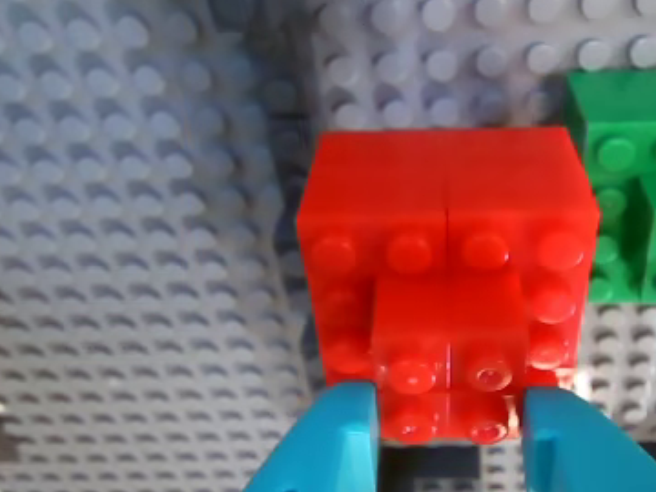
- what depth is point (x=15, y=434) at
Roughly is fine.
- Roughly 16 cm
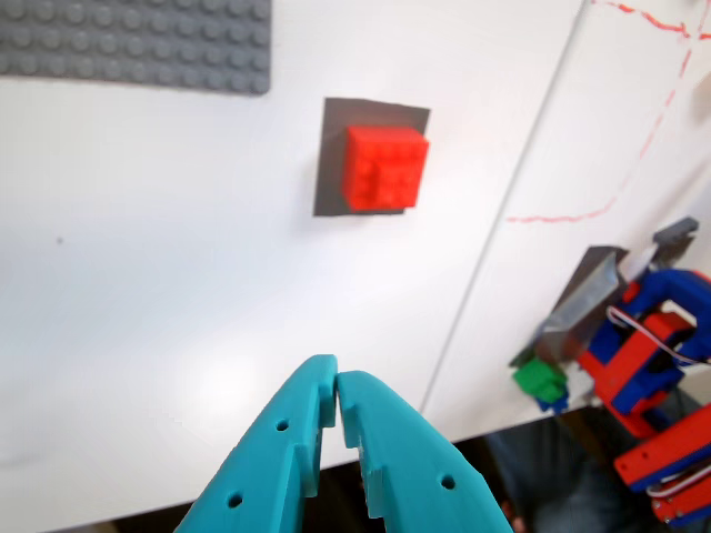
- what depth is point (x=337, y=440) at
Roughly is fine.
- Roughly 33 cm
